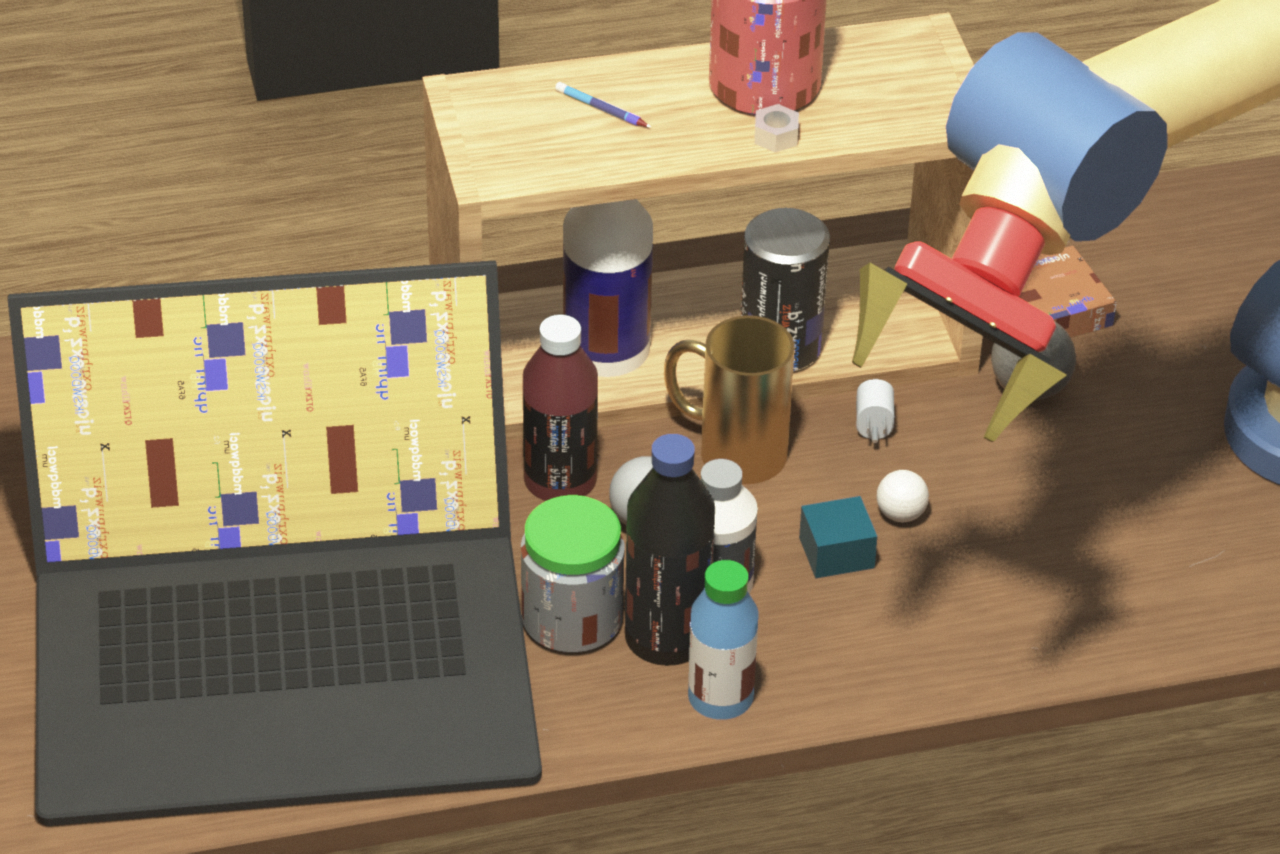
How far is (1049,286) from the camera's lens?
2.742 metres

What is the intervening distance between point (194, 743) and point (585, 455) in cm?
38.2

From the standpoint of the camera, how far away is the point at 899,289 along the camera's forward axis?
7.300 ft

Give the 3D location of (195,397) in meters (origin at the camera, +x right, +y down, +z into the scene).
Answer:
(-0.326, -0.022, 2.480)

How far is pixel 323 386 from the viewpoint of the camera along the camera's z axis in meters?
2.489

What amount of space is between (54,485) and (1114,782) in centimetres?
141.7

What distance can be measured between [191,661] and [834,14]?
2.207m

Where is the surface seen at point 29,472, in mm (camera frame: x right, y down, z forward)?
(-449, 33, 2485)

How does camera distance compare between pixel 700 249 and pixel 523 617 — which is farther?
pixel 700 249

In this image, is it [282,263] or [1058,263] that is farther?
[282,263]

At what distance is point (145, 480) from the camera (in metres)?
2.497

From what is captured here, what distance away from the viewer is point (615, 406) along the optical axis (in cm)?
264.7

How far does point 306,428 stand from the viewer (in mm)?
2499

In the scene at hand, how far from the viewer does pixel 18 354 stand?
245.3 cm

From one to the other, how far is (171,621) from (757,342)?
0.495 m

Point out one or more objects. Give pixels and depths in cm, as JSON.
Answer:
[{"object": "mug", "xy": [741, 394], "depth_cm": 254.5}, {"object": "bottle", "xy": [723, 644], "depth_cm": 238.1}]

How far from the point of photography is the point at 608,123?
99.85 inches

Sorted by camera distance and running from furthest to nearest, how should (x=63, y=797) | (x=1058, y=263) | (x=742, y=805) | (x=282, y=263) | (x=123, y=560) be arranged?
(x=282, y=263), (x=742, y=805), (x=1058, y=263), (x=123, y=560), (x=63, y=797)
